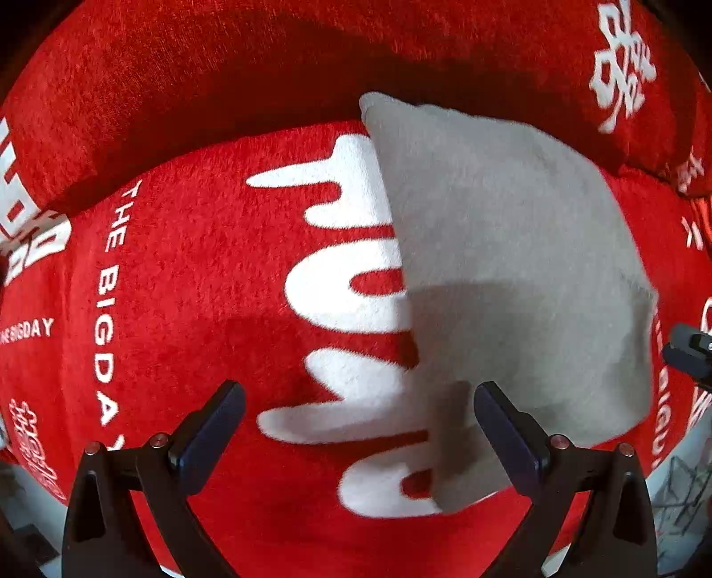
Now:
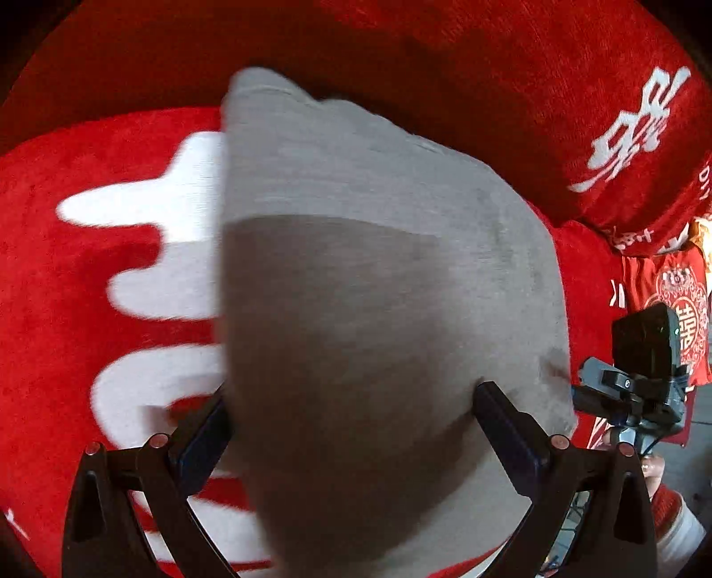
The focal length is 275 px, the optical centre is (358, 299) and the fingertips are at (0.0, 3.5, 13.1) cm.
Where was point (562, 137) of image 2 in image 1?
[566, 88]
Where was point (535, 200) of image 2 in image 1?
[584, 151]
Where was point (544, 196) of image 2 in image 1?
[589, 146]
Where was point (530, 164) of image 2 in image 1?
[561, 120]
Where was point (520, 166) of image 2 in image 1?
[555, 123]
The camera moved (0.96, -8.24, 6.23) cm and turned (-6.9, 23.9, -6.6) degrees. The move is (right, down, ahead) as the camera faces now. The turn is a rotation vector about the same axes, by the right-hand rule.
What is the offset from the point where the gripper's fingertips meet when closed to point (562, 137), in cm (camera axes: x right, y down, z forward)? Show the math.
In image 1: (566, 88)
Lens distortion: too large to triangulate
Estimated depth ~ 12.0 cm
Right of the camera ~ 13.6 cm
Down from the camera ~ -10.8 cm
Offset = (right, down, depth) - fingertips = (13.6, -10.8, 12.0) - (0.0, 3.5, 13.1) = (13.6, -14.3, -1.1) cm
Would closing now pinch that exact spot? no
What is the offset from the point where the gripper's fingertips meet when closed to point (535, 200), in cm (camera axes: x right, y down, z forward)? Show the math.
In image 1: (584, 151)
Lens distortion: too large to triangulate
Estimated depth ~ 22.4 cm
Right of the camera ~ 18.0 cm
Down from the camera ~ -10.1 cm
Offset = (right, down, depth) - fingertips = (18.0, -10.1, 22.4) - (0.0, 3.5, 13.1) = (18.0, -13.6, 9.3) cm
Would closing now pinch that exact spot? no
